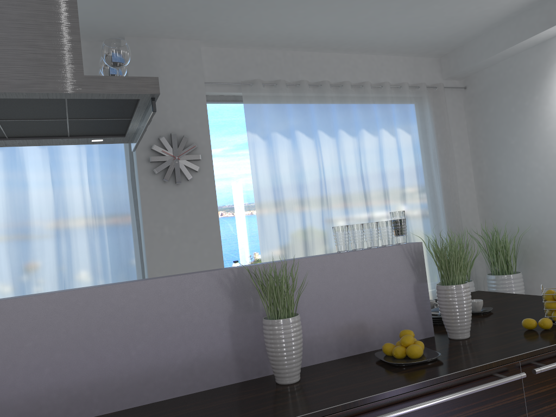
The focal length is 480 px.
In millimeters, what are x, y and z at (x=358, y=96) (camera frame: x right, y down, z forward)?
(972, -1346, 5806)

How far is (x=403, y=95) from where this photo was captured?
19.7ft

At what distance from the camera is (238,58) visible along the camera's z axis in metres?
5.30

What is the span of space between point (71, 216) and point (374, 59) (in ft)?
13.0

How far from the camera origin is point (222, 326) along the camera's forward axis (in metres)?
1.89

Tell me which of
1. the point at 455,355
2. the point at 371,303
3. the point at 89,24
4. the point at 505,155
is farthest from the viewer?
the point at 505,155

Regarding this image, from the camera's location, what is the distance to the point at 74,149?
4.48 meters

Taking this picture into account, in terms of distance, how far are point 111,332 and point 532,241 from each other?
5.37 metres

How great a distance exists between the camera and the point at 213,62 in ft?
17.0

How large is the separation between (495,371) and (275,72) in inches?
171

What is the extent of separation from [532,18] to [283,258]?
3.69 meters

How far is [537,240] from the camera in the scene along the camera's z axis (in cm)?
563

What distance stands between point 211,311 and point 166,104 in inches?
132

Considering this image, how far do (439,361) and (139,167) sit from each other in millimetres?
3536

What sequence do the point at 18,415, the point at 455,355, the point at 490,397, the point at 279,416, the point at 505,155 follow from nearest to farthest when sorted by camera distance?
the point at 279,416 → the point at 18,415 → the point at 490,397 → the point at 455,355 → the point at 505,155

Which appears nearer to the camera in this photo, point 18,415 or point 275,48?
point 18,415

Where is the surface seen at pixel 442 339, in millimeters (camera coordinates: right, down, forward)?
(747, 597, 2191)

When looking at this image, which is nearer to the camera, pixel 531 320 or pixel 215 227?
pixel 531 320

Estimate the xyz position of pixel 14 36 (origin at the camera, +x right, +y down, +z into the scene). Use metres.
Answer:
(-0.96, -0.63, 1.76)

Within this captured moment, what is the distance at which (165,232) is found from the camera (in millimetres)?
4669

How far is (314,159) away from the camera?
214 inches

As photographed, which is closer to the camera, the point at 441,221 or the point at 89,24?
the point at 89,24

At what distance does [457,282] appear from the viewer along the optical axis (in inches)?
85.4
